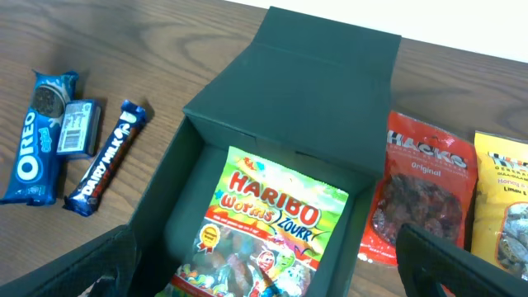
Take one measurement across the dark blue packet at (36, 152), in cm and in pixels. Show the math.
Actual span ≈ 16.5 cm
Edges: (27, 204), (50, 76)
Span in pixels = √((50 − 27)² + (204 − 76)²) = 130 px
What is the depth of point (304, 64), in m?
0.362
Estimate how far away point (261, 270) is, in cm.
26.9
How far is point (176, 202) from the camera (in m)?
0.316
